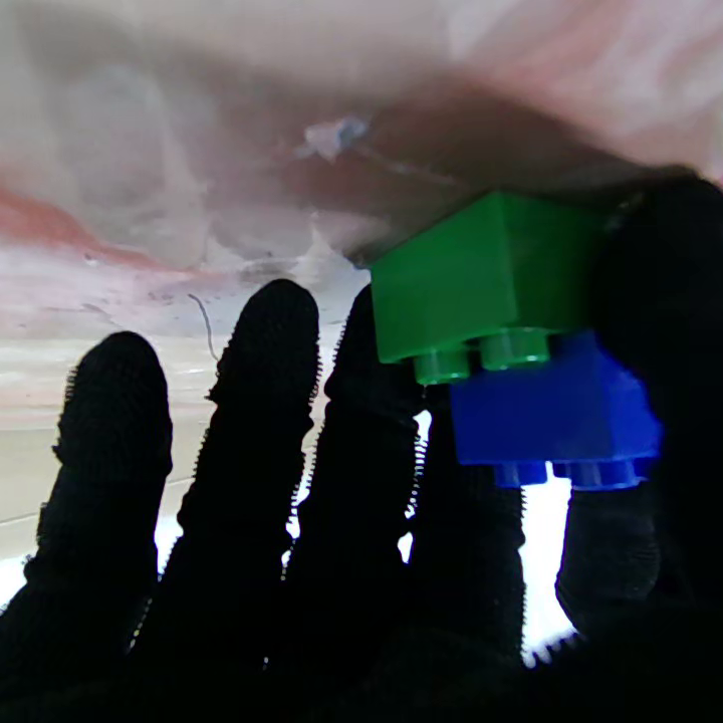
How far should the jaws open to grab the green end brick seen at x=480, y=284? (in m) 0.024
